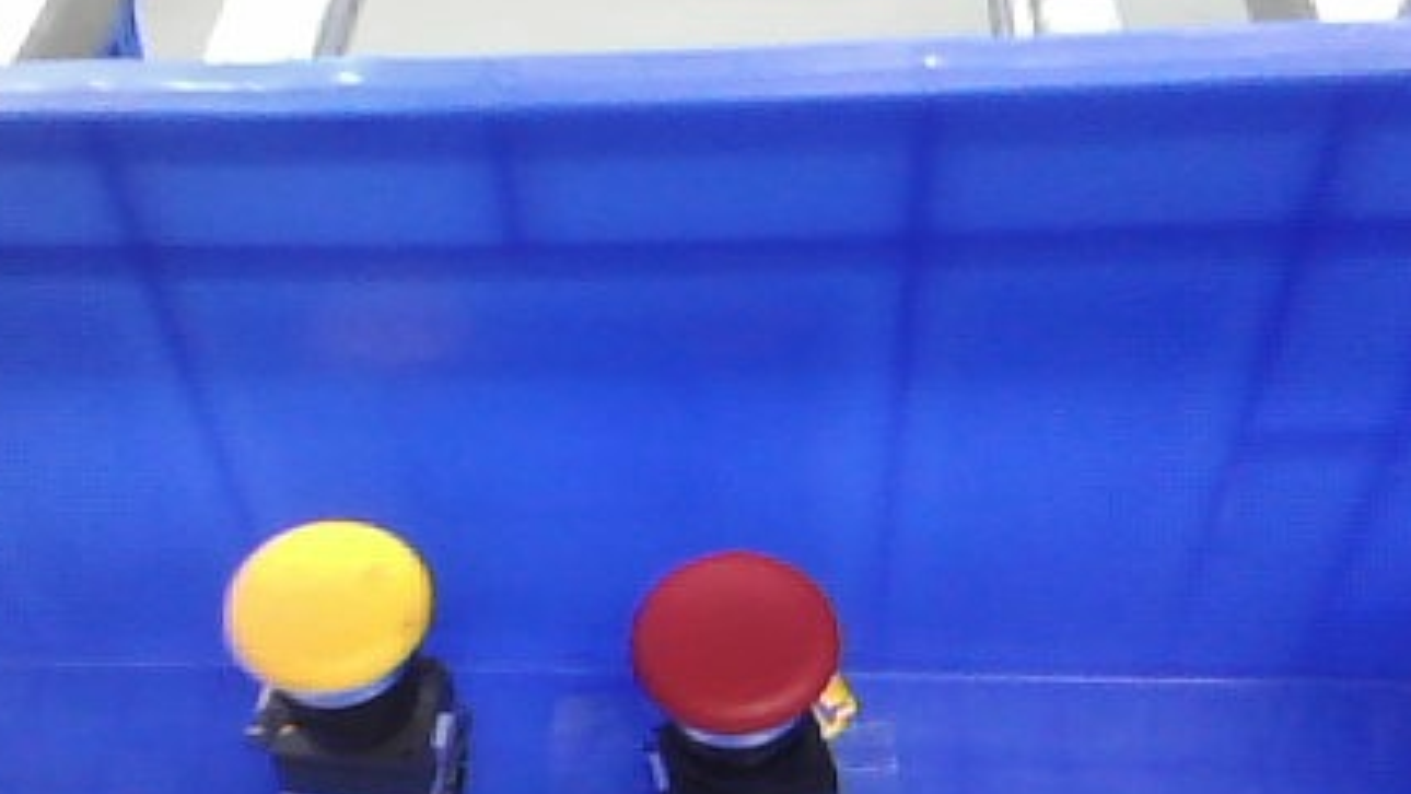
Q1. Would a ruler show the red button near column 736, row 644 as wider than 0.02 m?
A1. yes

